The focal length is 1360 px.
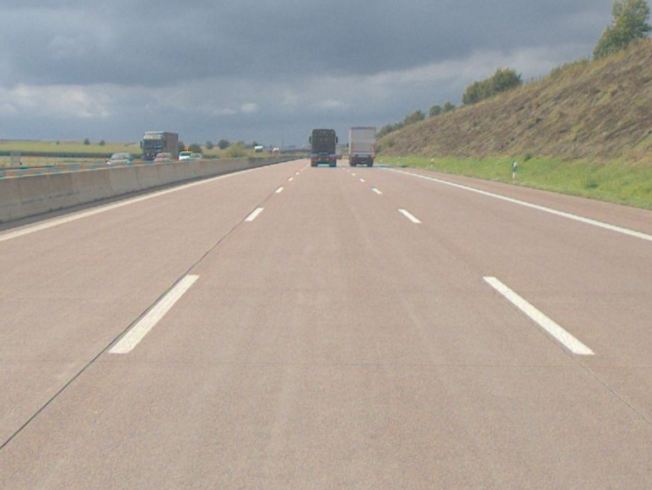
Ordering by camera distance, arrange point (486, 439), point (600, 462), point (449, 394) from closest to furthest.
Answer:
point (600, 462) < point (486, 439) < point (449, 394)

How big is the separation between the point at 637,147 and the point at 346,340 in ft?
180

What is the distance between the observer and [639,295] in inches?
572

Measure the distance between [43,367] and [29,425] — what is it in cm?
210

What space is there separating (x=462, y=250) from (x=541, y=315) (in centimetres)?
790

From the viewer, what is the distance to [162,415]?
7829 mm

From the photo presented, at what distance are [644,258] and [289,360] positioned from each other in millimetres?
10623

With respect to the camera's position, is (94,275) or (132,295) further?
(94,275)

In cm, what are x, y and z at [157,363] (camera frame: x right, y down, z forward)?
(-118, 79, 969)

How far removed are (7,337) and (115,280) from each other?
4791mm

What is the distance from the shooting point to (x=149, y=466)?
262 inches

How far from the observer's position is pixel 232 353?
33.4ft

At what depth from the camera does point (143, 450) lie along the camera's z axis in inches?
276

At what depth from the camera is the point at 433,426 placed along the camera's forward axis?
764cm

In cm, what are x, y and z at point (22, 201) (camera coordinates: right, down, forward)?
(-628, -87, 2831)

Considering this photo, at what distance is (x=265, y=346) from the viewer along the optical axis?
10.6 m

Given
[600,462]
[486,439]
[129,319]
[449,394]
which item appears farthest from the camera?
[129,319]

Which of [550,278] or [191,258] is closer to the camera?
[550,278]

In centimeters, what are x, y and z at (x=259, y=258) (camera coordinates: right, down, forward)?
(-91, 17, 1874)

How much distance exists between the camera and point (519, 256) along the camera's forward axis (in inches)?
760

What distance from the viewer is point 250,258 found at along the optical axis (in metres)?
18.7

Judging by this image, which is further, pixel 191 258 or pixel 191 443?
pixel 191 258

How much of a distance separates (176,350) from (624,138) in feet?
203
